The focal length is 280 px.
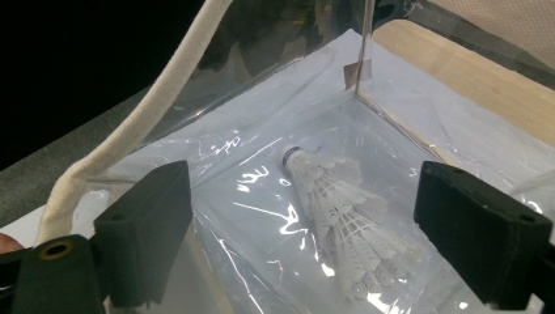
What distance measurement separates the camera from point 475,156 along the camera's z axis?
0.891ft

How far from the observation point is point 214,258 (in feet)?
0.81

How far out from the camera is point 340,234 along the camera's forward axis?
0.24m

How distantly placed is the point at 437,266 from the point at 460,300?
0.03 metres

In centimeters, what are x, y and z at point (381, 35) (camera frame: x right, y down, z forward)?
(15.5, -17.9, 41.6)

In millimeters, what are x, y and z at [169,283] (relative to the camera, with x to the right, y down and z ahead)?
(-93, 109, 245)

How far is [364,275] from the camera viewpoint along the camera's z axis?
0.23 m

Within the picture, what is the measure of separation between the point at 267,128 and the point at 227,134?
1.87 inches

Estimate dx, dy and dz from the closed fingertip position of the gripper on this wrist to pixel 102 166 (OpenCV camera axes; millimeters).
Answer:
(-67, -5, -18)

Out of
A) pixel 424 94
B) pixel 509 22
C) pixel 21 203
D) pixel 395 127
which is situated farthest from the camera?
pixel 21 203

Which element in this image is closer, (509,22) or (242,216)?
(509,22)

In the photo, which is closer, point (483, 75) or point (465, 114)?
point (465, 114)

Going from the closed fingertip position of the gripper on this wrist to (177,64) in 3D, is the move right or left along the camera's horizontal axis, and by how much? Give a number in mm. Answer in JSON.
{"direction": "left", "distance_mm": 46}

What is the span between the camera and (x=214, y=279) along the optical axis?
0.23m

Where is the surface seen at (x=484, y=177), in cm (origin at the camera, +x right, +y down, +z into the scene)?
(19.1, 1.8, 25.9)

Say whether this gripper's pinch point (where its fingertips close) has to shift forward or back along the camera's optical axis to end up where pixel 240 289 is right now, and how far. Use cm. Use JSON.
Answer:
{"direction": "forward", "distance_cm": 11.9}

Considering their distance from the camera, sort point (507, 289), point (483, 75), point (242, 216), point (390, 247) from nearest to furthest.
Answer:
point (507, 289) < point (390, 247) < point (242, 216) < point (483, 75)

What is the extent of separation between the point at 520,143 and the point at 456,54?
0.528 feet

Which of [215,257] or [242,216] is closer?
[215,257]

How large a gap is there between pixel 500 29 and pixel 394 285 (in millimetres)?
185

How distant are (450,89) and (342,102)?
12.6 centimetres

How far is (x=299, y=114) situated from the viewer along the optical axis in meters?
0.33

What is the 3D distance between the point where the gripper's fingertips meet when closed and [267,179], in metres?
0.18

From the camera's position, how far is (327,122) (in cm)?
31.7

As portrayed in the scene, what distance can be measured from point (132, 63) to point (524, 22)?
3.857 feet

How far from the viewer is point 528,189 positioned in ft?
0.82

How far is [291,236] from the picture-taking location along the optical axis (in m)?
0.25
